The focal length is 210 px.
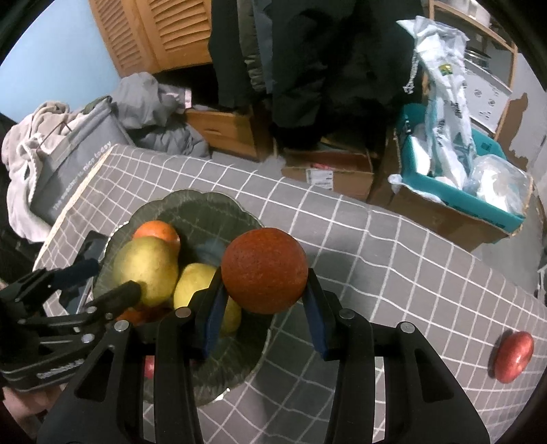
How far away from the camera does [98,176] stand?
1.228 feet

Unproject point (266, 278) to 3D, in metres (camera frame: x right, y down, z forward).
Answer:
(0.001, 0.025, 0.091)

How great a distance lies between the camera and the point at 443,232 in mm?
341

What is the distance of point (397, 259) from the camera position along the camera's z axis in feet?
0.621

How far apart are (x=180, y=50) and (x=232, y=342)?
0.804 m

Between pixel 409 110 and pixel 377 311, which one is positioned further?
pixel 409 110

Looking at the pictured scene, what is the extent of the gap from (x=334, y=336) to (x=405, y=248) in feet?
0.601

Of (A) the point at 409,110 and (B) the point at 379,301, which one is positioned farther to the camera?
(A) the point at 409,110

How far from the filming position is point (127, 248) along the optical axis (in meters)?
0.156

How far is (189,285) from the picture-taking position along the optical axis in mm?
169

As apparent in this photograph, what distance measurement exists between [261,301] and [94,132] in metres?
0.566

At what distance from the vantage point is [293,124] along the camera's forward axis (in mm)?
431

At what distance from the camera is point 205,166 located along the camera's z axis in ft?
1.016

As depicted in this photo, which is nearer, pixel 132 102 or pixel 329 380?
pixel 329 380

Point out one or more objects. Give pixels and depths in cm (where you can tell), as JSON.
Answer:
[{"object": "large yellow-green pear", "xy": [147, 269], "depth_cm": 14.9}, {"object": "grey bag", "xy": [79, 160]}, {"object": "teal box", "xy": [454, 198]}, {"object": "dark green scalloped plate", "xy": [204, 200], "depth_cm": 26.7}]

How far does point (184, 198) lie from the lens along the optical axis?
0.268 meters

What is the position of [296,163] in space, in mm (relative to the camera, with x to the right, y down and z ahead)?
(105, -189, 675)

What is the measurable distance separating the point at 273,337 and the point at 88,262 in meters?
0.197
